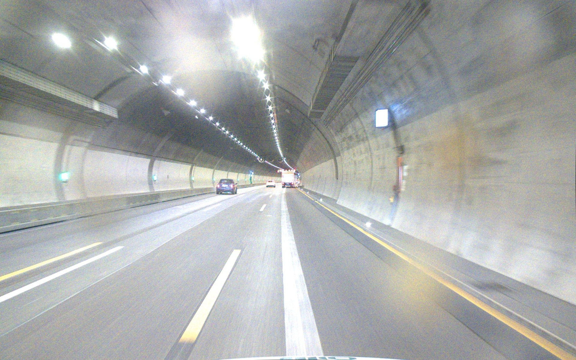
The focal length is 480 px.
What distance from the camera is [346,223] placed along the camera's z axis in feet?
55.7

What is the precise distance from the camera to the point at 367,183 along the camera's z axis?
21.2 meters

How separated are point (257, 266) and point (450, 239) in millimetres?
4241

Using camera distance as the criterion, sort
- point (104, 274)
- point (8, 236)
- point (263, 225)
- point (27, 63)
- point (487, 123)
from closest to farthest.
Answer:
point (104, 274) → point (487, 123) → point (8, 236) → point (263, 225) → point (27, 63)

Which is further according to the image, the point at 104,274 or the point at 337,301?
the point at 104,274

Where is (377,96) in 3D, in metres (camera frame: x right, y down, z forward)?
(2.78, -2.53, 15.97)

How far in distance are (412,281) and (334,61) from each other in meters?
9.60

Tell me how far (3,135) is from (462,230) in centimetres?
1915

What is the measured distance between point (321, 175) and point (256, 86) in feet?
65.6

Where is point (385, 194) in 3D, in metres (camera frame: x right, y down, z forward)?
(3.32, 0.60, 17.41)

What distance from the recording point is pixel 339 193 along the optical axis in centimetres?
3412

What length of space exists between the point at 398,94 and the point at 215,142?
56943 mm

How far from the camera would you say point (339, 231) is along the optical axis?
14.5 m

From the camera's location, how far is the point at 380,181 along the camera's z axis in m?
18.5

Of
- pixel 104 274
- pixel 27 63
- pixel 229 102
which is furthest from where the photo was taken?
pixel 229 102

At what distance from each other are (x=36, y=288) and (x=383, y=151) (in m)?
13.3

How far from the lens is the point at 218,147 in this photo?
245 ft

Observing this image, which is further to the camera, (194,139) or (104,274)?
(194,139)

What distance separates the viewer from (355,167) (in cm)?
2497

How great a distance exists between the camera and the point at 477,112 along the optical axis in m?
9.29

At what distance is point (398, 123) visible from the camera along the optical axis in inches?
587

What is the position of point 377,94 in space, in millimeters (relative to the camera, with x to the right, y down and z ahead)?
(2761, -2561, 15699)
